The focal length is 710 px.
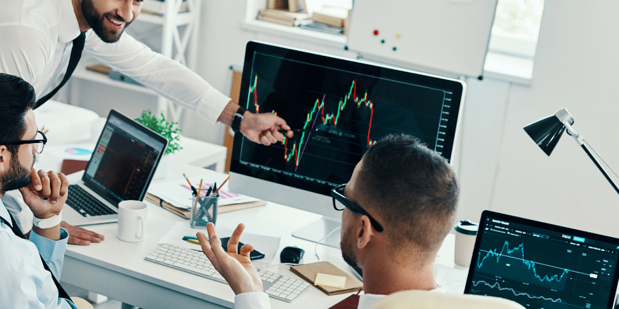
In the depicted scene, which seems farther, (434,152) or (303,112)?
(303,112)

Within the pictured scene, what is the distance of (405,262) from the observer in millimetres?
1196

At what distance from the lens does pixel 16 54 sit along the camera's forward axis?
1752mm

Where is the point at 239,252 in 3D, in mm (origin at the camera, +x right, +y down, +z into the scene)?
(-181, 253, 1805)

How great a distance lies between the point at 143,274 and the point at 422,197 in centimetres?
79

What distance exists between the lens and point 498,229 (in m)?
1.60

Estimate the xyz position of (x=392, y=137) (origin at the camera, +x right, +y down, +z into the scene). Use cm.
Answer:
(15, -3, 127)

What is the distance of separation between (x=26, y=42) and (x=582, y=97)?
273 cm

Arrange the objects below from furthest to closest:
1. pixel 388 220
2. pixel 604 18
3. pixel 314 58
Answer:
1. pixel 604 18
2. pixel 314 58
3. pixel 388 220

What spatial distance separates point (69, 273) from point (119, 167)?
1.34 feet

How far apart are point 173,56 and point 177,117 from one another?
39cm

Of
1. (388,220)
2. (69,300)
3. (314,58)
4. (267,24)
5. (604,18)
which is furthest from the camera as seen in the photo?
(267,24)

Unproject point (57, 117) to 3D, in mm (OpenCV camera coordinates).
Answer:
(-1253, -185, 3461)

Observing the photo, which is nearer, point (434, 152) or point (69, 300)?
point (434, 152)

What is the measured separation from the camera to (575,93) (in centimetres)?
357

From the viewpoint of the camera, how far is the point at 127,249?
5.87 feet

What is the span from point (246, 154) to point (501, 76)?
1.98m

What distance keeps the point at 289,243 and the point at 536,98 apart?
2.14 meters

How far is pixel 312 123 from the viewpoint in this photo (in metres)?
1.98

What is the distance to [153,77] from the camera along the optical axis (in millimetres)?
2331

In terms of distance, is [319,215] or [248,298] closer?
[248,298]

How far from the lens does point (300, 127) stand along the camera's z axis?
78.4 inches

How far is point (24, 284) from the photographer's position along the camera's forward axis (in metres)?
1.18
